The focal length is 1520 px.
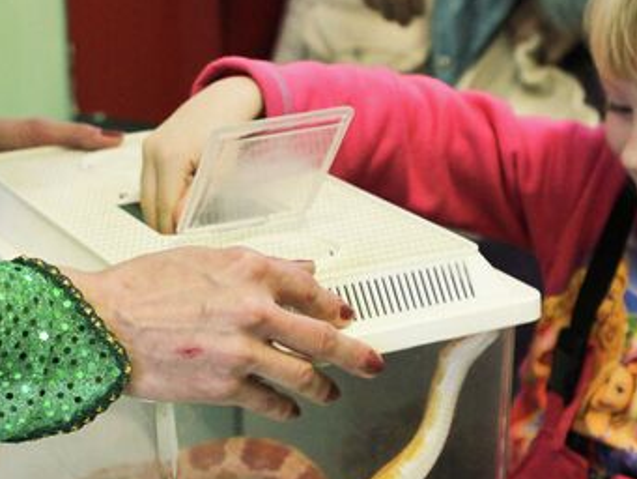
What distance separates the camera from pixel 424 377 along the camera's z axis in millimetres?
936

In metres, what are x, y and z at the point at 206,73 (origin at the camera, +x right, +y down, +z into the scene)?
(-0.09, -0.13, 1.21)

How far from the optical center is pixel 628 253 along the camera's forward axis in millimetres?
1222

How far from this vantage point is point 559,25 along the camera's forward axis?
152 centimetres

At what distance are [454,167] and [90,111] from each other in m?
0.77

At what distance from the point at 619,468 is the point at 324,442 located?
303 mm

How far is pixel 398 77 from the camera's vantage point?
1270 millimetres

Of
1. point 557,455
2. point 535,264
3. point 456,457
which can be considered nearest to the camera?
point 456,457

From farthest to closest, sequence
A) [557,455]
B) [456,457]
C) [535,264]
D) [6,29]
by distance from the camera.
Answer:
[6,29]
[535,264]
[557,455]
[456,457]

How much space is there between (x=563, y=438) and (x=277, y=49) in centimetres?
67

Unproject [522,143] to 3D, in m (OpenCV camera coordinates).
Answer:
(0.17, -0.08, 1.27)

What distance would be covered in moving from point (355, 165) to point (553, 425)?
263 millimetres

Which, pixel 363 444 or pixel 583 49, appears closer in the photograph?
pixel 363 444

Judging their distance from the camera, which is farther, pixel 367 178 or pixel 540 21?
pixel 540 21

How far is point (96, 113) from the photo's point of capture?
1902 mm

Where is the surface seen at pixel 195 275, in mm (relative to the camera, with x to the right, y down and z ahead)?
(-69, 20, 848)

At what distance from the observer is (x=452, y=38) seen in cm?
152

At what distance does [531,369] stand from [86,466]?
41 cm

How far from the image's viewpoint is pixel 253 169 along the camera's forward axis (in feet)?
3.11

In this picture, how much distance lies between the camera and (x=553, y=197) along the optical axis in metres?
1.26

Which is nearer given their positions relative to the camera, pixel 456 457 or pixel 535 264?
pixel 456 457

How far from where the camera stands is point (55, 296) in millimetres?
837

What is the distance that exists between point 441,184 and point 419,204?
0.03 metres
